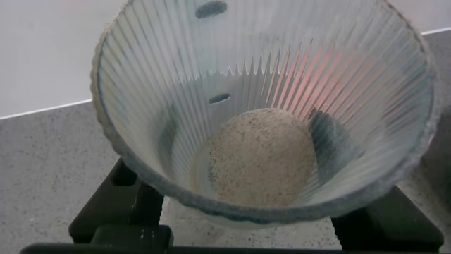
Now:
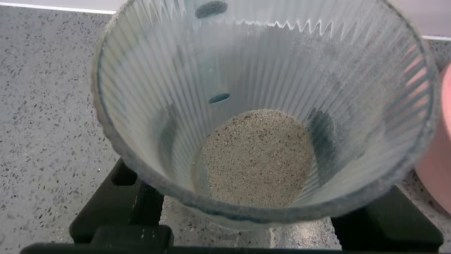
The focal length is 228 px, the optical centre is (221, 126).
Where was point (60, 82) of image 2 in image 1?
[76, 156]
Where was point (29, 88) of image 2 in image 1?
[56, 166]
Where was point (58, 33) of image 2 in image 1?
[65, 123]
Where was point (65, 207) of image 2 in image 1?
hidden
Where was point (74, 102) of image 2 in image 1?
[89, 166]
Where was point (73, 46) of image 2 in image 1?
[78, 130]
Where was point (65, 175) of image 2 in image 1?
hidden
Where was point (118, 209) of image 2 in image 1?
on the gripper
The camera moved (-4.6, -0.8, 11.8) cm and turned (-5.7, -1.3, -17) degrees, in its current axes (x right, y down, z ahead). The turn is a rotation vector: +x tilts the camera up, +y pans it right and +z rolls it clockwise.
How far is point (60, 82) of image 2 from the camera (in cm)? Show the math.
Same point in image 1: (76, 156)
Lens distortion: small
With the camera's turn undone = (76, 156) rotated by (5.7, 1.3, 17) degrees = (84, 91)
Disparity in x = 84 - 60 = 24 px
Pixels from centre = 84 - 221 = -137 px
Depth = (focal length * move right - pixels from centre * move ahead) / disparity = (228 * (-4.6) - (-137) * 11.8) / 24 = (-1048.8 - (-1616.6)) / 24 = 567.8 / 24 = 23.7 cm
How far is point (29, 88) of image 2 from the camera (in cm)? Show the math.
Same point in image 1: (56, 166)
Lens distortion: small
With the camera's turn undone = (56, 166) rotated by (5.7, 1.3, 17) degrees = (63, 95)
Disparity in x = 63 - 29 = 34 px
Pixels from centre = 63 - 221 = -158 px
Depth = (focal length * move right - pixels from centre * move ahead) / disparity = (228 * (-4.6) - (-158) * 11.8) / 34 = (-1048.8 - (-1864.4)) / 34 = 815.6 / 34 = 24.0 cm
